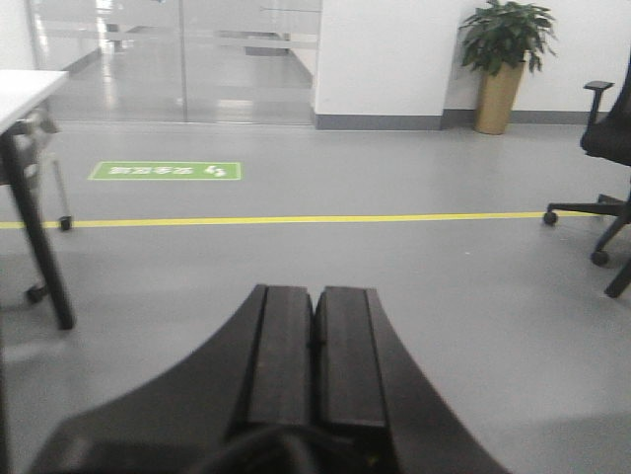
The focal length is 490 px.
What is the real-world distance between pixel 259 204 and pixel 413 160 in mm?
1213

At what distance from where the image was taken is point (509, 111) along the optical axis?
368.5 cm

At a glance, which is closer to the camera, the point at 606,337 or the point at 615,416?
the point at 615,416

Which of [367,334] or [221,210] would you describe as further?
[221,210]

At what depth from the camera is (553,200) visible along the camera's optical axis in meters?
2.58

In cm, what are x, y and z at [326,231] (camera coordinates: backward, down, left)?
(-213.1, 7.1, -10.1)

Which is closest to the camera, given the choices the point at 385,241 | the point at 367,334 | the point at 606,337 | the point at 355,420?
the point at 355,420

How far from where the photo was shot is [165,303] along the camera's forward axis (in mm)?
1593

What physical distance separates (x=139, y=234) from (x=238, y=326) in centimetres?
202.1

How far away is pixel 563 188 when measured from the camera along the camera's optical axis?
2.76 metres

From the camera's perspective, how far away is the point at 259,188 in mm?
2538

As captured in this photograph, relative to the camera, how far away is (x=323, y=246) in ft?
6.58

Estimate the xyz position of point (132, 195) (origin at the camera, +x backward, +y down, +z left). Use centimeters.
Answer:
(-237.1, -9.9, 82.8)

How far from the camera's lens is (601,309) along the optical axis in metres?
1.71

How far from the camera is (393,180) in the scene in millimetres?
2755

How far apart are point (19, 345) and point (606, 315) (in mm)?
1858

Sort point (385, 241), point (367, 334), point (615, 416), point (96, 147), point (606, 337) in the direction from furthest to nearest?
point (96, 147) > point (385, 241) > point (606, 337) > point (615, 416) > point (367, 334)

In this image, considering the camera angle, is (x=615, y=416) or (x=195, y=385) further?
(x=615, y=416)

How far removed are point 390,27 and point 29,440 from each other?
10.352 ft

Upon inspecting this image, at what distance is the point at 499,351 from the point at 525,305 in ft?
0.99

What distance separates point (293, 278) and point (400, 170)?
1379 mm

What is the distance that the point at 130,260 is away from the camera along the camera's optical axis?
5.990 ft

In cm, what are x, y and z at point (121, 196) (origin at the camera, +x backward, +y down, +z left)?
(-235.2, -9.3, 87.3)
